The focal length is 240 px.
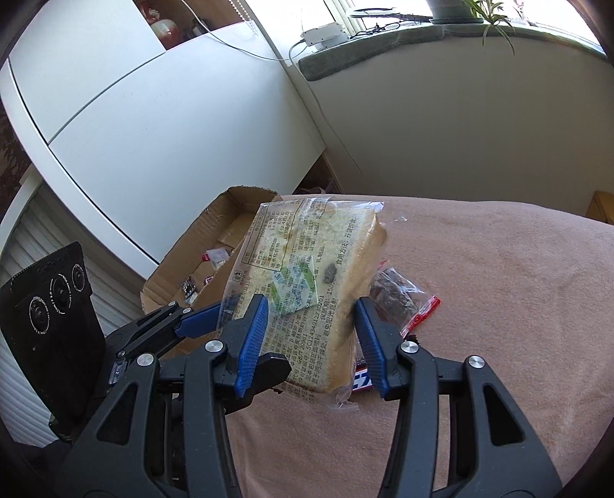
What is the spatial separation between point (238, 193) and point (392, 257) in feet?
0.963

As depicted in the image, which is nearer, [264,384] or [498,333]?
[264,384]

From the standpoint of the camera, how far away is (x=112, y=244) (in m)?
0.311

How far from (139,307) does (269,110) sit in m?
0.620

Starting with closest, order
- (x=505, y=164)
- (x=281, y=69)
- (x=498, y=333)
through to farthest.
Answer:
(x=498, y=333), (x=505, y=164), (x=281, y=69)

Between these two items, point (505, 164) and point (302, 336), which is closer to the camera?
point (302, 336)

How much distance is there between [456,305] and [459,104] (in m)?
0.515

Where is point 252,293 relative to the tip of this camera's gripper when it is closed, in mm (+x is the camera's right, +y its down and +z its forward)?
(-34, -7, 5)

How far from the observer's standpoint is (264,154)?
22.91 inches

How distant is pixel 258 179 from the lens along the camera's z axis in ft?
1.891

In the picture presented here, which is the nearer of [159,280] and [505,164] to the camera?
[159,280]

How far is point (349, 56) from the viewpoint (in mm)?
465

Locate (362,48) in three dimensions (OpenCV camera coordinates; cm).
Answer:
(13.4, -48.4, 43.1)

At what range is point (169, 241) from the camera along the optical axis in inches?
16.29

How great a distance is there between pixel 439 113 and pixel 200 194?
60.3cm

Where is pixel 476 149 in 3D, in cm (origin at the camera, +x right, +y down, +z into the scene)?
(44.6, -24.6, 47.5)

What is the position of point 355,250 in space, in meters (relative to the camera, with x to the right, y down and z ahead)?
(0.022, 0.004, 0.112)

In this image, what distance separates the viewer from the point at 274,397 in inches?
7.64

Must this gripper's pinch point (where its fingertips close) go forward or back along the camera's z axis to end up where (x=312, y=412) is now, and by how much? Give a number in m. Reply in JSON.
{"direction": "forward", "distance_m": 0.043}

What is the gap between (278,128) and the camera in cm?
60.2

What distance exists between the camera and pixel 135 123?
0.313m

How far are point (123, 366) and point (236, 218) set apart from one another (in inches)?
14.34

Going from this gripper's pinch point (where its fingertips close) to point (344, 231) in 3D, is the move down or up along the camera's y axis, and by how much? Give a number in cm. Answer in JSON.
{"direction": "up", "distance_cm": 4.2}

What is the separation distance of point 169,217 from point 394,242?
0.405m

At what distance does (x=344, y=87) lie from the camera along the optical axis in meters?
0.545

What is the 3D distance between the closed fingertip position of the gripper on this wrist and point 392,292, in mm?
92

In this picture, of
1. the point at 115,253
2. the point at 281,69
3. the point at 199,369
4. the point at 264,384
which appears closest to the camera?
the point at 199,369
